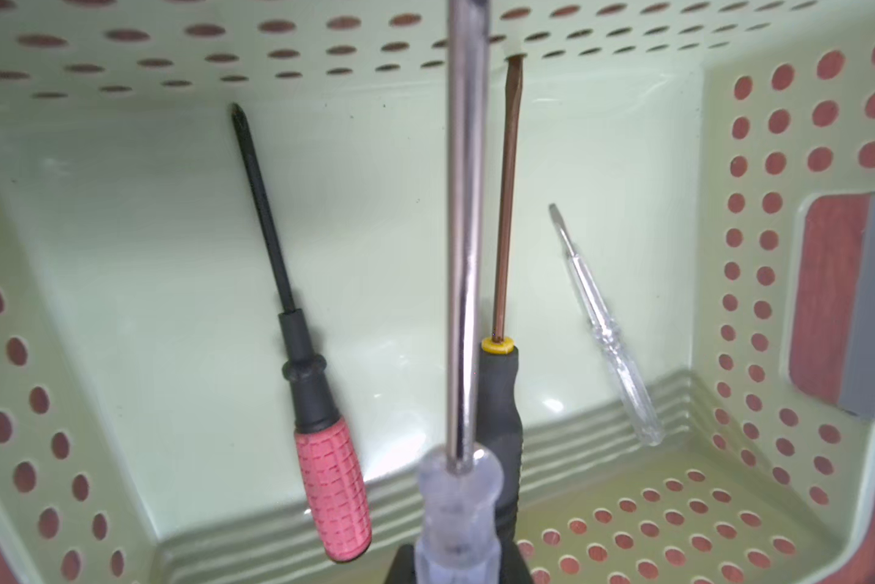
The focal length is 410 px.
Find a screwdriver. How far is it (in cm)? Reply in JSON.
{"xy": [328, 461], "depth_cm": 15.8}
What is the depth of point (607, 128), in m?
0.18
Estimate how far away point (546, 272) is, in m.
0.19
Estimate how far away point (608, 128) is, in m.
0.18
